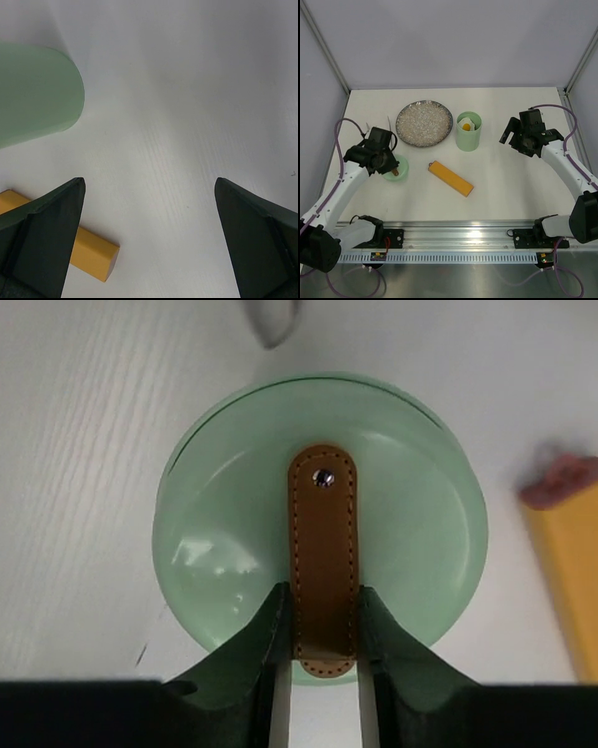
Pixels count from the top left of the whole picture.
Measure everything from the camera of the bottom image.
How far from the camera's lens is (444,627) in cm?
16.7

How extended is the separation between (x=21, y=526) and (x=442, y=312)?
8.91 inches

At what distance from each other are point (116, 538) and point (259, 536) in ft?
0.417

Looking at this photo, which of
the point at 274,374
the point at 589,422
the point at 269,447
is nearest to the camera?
the point at 269,447

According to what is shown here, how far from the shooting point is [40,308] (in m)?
0.213

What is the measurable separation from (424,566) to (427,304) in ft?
0.452

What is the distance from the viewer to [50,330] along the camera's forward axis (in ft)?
0.709

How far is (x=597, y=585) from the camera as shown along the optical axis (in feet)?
0.859

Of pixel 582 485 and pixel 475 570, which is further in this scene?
pixel 582 485

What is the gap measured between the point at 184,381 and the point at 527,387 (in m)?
0.171

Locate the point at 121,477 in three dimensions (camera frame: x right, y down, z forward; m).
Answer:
(-0.084, -0.023, 0.240)

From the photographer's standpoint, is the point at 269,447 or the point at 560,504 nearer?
the point at 269,447

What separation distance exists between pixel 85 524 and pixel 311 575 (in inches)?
5.93

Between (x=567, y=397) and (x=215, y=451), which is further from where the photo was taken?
(x=567, y=397)

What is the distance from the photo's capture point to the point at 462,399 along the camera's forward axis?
24.4 cm

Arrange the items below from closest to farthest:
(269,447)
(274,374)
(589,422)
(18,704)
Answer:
1. (18,704)
2. (269,447)
3. (274,374)
4. (589,422)

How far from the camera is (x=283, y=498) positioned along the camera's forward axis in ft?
0.482

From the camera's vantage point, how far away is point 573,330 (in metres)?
0.237

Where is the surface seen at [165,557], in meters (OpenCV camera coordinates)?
(-0.042, 0.011, 0.157)

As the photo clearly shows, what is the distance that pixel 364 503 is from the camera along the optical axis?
148mm

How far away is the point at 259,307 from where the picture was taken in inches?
8.69

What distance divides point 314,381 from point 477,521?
0.068m

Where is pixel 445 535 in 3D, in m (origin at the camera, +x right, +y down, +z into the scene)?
(0.048, 0.004, 0.154)
